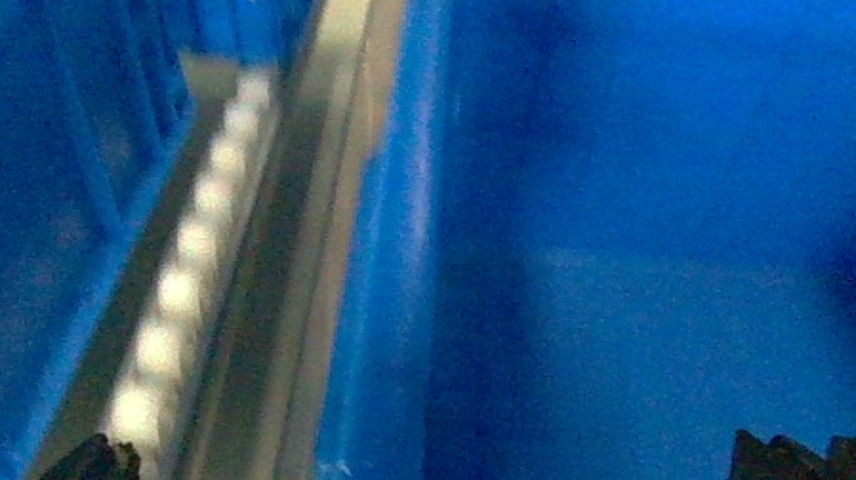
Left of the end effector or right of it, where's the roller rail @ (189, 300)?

Pretty sure it's left.

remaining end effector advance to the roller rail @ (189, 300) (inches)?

10.6 in from the fingertips.

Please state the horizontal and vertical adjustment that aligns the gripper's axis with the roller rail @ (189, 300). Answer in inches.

Go 4.1 in left and 5.4 in down.

